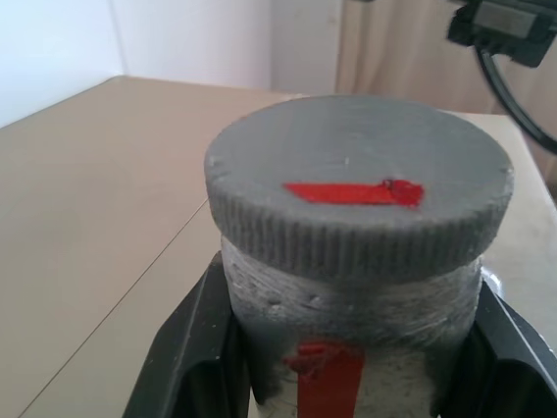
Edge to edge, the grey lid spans 1.7 inches.
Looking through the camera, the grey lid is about 2.5 inches away.
